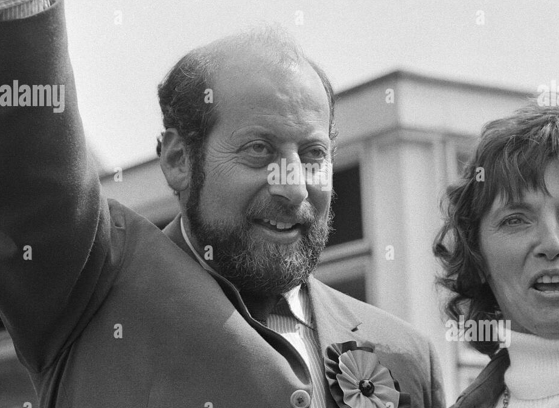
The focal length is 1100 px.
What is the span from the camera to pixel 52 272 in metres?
2.31

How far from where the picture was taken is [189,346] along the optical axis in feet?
7.82

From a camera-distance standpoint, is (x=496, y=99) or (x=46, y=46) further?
(x=496, y=99)

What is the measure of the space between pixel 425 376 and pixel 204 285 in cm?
61

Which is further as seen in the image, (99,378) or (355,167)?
(355,167)

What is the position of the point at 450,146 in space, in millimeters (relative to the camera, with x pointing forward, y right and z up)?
(2939, 458, 154)

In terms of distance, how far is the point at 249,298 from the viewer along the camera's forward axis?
2527mm

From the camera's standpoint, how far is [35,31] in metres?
2.13

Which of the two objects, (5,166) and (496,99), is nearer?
(5,166)

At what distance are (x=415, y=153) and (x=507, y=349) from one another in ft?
2.06

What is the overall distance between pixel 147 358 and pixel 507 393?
2.75 ft

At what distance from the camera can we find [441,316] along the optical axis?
277cm

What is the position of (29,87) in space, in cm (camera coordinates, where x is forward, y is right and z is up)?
(214, -49, 23)

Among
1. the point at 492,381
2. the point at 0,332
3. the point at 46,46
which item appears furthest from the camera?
the point at 0,332

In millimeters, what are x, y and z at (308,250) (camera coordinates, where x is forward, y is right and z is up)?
(2507, 67, -106)

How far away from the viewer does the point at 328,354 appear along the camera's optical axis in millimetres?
2499

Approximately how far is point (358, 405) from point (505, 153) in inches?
26.3

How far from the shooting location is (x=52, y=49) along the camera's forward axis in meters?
2.17

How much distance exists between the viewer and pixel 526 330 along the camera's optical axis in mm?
2496

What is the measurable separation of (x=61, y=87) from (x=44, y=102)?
0.07m

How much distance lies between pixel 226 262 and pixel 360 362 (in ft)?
1.25

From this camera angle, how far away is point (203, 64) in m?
2.57

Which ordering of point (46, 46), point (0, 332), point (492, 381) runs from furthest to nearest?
point (0, 332)
point (492, 381)
point (46, 46)
